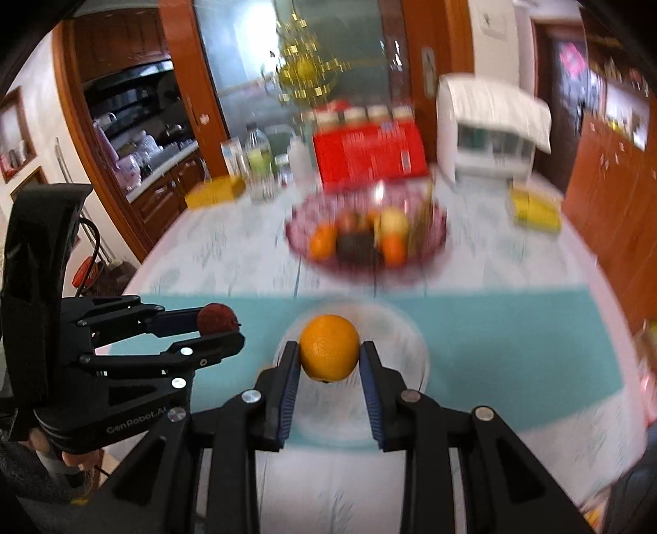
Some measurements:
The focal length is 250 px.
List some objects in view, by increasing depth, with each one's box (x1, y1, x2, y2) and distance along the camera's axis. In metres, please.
white plate: [273, 301, 429, 446], 0.272 m
pink glass fruit bowl: [286, 182, 447, 274], 0.477 m
red box: [313, 121, 428, 192], 0.548 m
clear plastic bottle: [244, 122, 273, 177], 0.632 m
yellow box: [185, 176, 246, 209], 0.653 m
white bottle: [287, 137, 318, 198], 0.669 m

